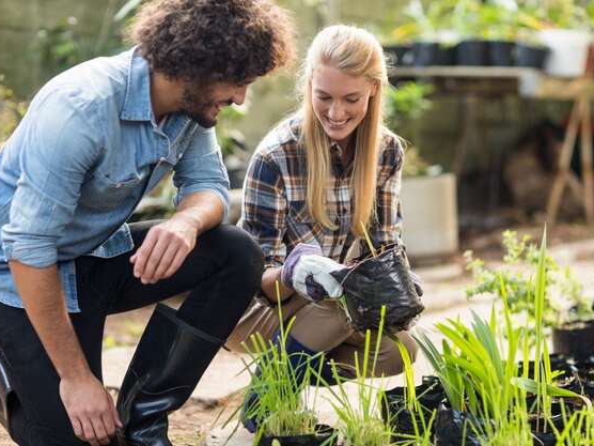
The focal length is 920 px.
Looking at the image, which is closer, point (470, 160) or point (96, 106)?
point (96, 106)

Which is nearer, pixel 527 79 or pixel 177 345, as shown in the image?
pixel 177 345

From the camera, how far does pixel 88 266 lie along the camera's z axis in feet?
6.95

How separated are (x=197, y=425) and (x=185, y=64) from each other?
3.75 ft

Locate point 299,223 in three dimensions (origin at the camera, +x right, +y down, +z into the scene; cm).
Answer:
(1, 0, 243)

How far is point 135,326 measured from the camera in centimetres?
368

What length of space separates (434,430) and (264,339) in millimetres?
572

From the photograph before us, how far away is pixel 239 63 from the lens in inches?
74.1

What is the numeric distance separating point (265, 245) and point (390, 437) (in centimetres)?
63

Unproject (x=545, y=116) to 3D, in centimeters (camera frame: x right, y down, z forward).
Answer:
(222, -96, 823)

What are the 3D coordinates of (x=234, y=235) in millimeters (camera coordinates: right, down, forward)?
(-145, 30, 2146)

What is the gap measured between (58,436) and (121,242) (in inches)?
18.4

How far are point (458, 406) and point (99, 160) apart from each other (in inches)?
35.6

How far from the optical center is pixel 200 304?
83.9 inches

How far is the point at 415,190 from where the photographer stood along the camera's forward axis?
16.8 feet

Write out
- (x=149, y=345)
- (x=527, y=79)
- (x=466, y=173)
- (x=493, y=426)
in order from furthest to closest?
(x=466, y=173), (x=527, y=79), (x=149, y=345), (x=493, y=426)

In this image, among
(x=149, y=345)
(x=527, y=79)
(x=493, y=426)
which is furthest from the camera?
(x=527, y=79)

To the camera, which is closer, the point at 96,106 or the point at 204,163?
the point at 96,106

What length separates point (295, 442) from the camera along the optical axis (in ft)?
6.11

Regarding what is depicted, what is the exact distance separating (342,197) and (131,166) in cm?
65

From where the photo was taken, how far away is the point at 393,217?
2.52 m

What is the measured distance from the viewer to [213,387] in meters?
2.91

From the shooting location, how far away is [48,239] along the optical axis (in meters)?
1.84
